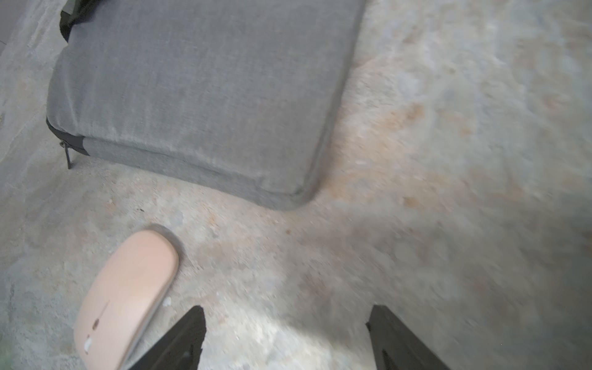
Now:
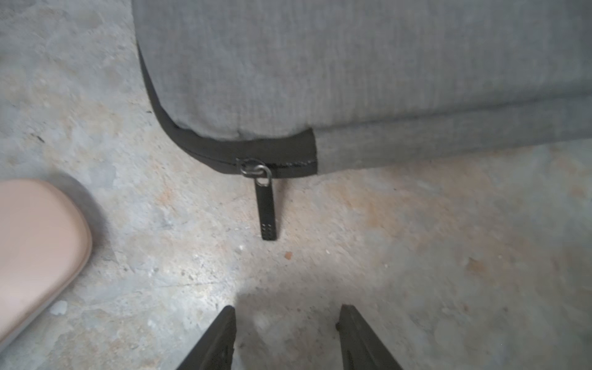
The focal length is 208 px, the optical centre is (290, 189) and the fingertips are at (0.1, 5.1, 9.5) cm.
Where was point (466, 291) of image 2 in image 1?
[407, 219]
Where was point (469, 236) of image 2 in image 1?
[399, 183]
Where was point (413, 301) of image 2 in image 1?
[374, 236]
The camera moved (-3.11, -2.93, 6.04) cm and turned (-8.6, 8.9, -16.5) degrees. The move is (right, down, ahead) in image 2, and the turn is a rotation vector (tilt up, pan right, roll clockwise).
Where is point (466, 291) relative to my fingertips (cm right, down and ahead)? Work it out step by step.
In image 1: (407, 219)
Lens distortion: small
Without the rotation = (407, 219) rotated by (8.6, -8.9, 16.5) degrees = (359, 212)
Shift in x = 359 − 466 = -107 px
Pixels from centre = 359 − 290 = 69 px
Depth = (focal length × move right − pixels from centre × move ahead) / shift = (208 × (-3.11) − 69 × 6.04) / (-107) = (-646.88 − 416.76) / (-107) = -1063.64 / (-107) = 9.9 cm
Right of the camera ≈ 8.4 cm
Down from the camera ≈ 4.5 cm
Offset = (right, down, depth) − fingertips = (8.4, 4.5, 9.9) − (0.1, 5.1, 9.5) = (8.3, -0.6, 0.4) cm
Would closing now pinch that exact spot? no
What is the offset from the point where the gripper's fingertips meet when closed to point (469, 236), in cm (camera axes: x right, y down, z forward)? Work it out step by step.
In image 1: (399, 183)
Lens distortion: small
Without the rotation = (399, 183) rotated by (8.6, -8.9, 16.5) degrees = (363, 178)
Shift in x = 363 − 469 = -106 px
Pixels from centre = 363 − 290 = 73 px
Depth = (focal length × move right − pixels from centre × move ahead) / shift = (208 × (-3.11) − 73 × 6.04) / (-106) = (-646.88 − 440.92) / (-106) = -1087.8 / (-106) = 10.3 cm
Right of the camera ≈ 8.9 cm
Down from the camera ≈ 2.1 cm
Offset = (right, down, depth) − fingertips = (8.9, 2.1, 10.3) − (0.1, 5.1, 9.5) = (8.8, -3.0, 0.8) cm
Would closing now pinch that exact spot? no
